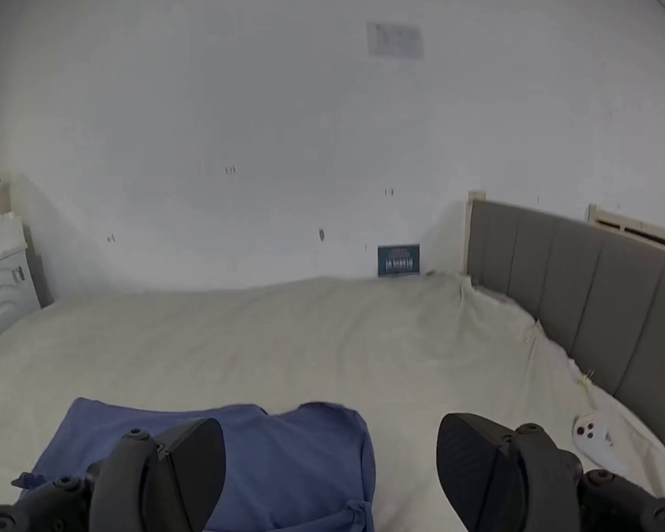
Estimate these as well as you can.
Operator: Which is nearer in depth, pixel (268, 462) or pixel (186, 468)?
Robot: Pixel (186, 468)
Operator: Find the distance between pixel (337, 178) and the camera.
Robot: 107.1 centimeters
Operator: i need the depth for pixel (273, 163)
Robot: 104.4 centimeters
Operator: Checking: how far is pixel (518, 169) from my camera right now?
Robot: 106.6 centimeters
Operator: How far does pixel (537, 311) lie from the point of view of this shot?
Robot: 62.0 centimeters
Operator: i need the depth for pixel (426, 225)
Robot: 113.0 centimeters
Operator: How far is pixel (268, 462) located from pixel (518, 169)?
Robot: 137.2 centimeters
